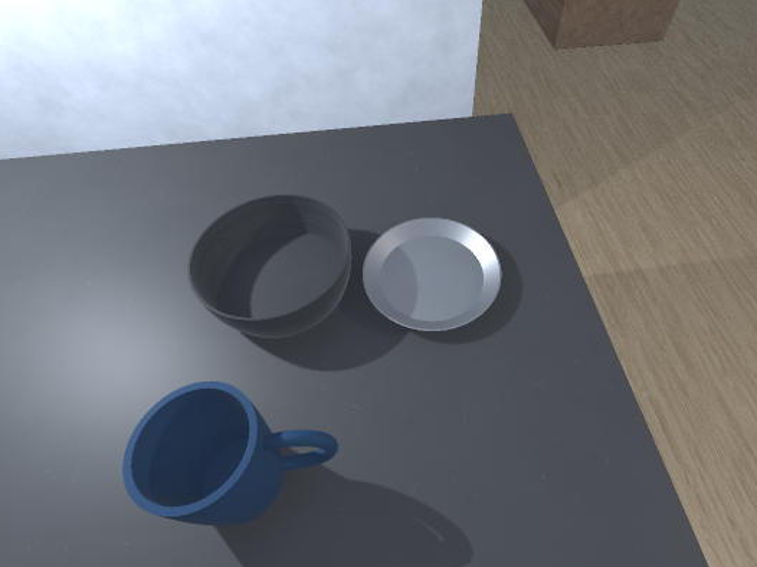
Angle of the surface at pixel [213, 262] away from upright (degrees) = 13
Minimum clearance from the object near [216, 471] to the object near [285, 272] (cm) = 6.8
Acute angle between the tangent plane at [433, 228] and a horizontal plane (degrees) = 37
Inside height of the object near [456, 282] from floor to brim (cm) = 1.1
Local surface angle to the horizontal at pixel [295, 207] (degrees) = 84
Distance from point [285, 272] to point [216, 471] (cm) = 18.3
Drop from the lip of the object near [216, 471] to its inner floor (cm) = 9.0
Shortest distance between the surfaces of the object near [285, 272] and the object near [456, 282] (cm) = 1.2
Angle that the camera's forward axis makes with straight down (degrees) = 34
